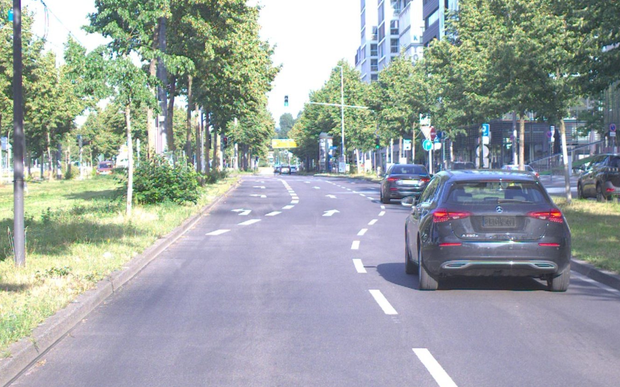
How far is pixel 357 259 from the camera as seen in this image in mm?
24228

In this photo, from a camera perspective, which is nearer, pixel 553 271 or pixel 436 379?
pixel 436 379

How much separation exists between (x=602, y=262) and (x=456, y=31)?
1754 inches

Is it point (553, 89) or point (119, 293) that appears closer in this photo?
point (119, 293)

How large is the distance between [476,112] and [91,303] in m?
52.1

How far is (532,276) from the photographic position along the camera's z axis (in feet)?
59.6

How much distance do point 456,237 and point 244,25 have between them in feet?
121

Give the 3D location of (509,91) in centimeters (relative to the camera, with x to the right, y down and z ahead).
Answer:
(670, -342, 5376)

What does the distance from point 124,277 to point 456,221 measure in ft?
12.8

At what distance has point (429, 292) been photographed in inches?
728

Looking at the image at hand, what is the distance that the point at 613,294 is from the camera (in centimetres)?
1860

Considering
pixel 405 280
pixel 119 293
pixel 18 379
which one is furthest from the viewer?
pixel 405 280

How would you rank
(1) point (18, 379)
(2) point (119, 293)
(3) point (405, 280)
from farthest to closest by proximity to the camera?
(3) point (405, 280) > (2) point (119, 293) > (1) point (18, 379)

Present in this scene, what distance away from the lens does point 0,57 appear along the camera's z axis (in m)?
75.0

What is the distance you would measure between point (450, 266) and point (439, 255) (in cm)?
51

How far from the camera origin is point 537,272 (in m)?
18.0

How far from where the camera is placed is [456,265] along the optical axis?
17.8 m

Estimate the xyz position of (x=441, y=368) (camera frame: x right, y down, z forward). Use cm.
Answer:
(99, 131, 1201)

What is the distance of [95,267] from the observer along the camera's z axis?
1951cm

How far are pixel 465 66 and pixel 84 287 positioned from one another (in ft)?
158

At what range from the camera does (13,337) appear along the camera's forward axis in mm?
11894

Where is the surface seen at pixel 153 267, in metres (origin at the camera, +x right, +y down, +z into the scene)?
(-2.17, 1.02, 22.03)

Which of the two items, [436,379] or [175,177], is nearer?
[436,379]
